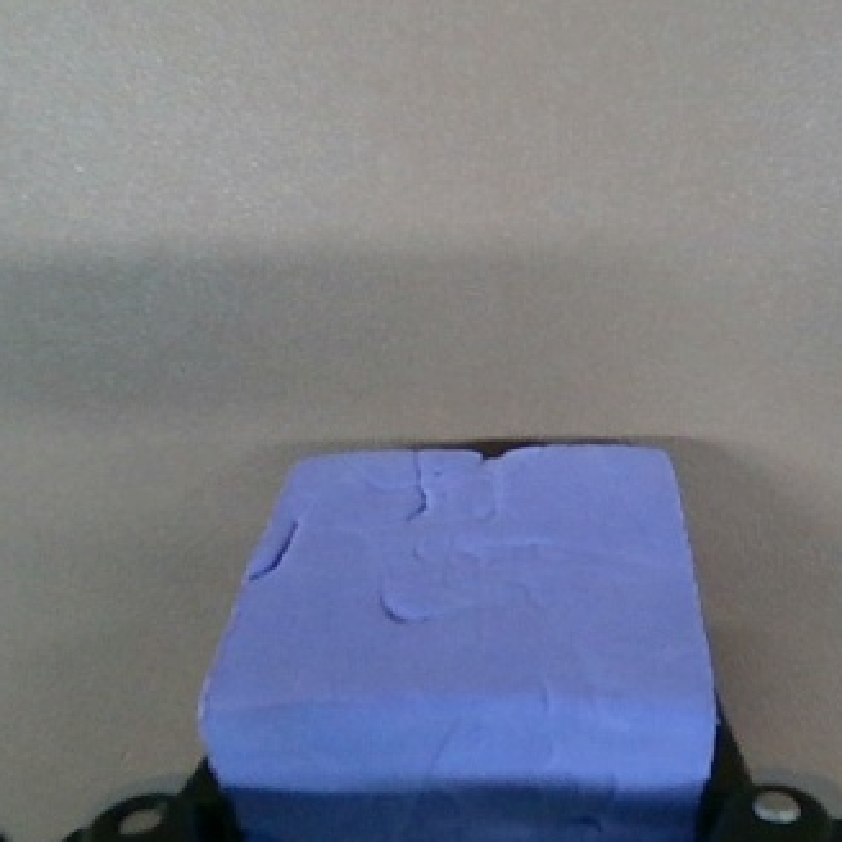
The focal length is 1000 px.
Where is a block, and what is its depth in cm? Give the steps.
Pixel: (458, 712)
Opposite edges: (201, 700), (712, 700)
Size in the image = 712 − 201 = 511 px
True size ≈ 5.6 cm
Distance from the camera = focal length × true size / size in the image = 1000 × 5.6 / 511 = 11.0 cm
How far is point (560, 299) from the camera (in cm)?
17.2
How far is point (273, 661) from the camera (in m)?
0.112
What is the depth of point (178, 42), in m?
0.174
